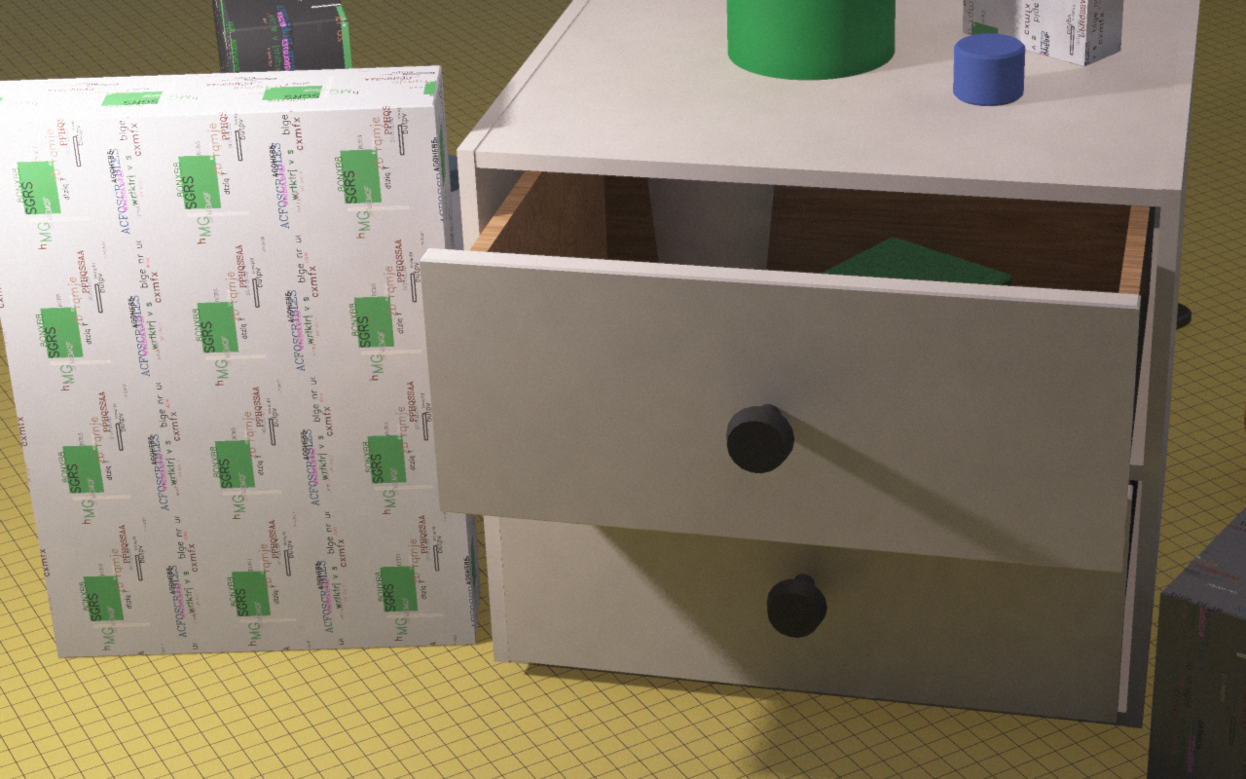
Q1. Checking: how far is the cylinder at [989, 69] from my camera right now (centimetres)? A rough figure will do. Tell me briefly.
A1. It's about 111 centimeters away.

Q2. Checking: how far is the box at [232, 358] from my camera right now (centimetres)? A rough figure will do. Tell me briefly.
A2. It's about 116 centimeters away.

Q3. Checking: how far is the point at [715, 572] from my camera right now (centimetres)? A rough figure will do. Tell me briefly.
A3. It's about 115 centimeters away.

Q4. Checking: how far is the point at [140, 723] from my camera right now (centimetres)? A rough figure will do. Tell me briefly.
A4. It's about 118 centimeters away.

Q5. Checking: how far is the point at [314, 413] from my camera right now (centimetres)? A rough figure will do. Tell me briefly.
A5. It's about 117 centimeters away.

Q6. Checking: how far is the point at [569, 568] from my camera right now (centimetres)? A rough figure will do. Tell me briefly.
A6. It's about 117 centimeters away.

